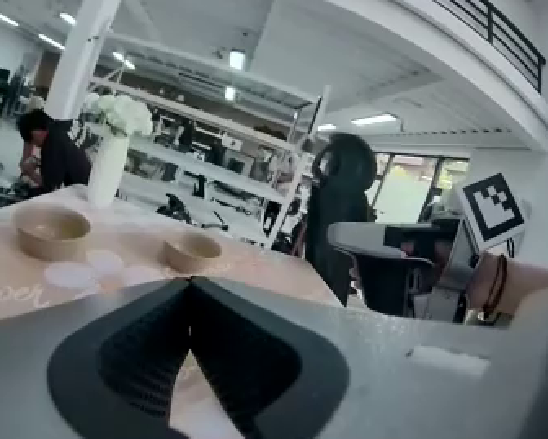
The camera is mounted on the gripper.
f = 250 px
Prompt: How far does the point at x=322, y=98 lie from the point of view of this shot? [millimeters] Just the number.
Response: 1837

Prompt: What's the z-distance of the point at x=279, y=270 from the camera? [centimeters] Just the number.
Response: 62.7

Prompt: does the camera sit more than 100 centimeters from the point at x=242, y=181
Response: Yes.

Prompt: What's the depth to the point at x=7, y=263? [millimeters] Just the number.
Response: 202

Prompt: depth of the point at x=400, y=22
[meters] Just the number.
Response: 1.701

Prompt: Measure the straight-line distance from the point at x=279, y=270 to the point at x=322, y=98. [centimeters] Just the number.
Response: 164.1

